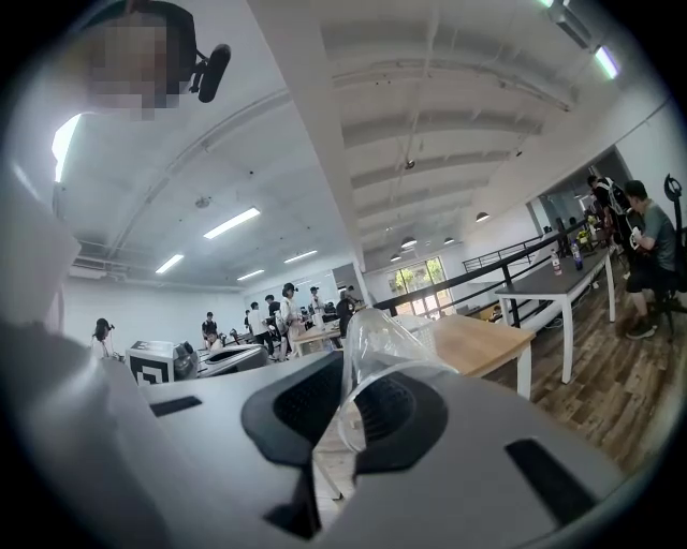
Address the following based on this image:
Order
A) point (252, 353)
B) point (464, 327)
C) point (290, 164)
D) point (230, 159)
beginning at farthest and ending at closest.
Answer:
point (290, 164) → point (230, 159) → point (464, 327) → point (252, 353)

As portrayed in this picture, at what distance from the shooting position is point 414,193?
4.937 meters

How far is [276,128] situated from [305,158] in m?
0.804

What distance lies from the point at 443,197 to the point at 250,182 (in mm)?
6092

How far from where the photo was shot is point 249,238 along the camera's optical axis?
14.833 feet

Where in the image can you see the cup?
[379, 358]

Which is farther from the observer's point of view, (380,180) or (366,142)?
(380,180)

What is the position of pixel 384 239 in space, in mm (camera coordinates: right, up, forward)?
(1566, 1430, 6796)

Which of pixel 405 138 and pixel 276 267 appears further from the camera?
pixel 276 267

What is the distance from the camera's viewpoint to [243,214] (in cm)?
222.2

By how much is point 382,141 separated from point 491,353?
3.277 m

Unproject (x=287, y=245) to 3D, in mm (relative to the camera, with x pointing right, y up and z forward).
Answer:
(-2306, 1049, 5834)

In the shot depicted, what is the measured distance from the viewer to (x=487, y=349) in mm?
553

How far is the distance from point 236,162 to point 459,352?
3.586 m

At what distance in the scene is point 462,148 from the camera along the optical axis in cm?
304.6

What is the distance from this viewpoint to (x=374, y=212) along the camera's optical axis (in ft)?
16.747

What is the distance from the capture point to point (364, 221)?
556.0 cm

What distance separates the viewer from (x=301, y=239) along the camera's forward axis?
5821 mm
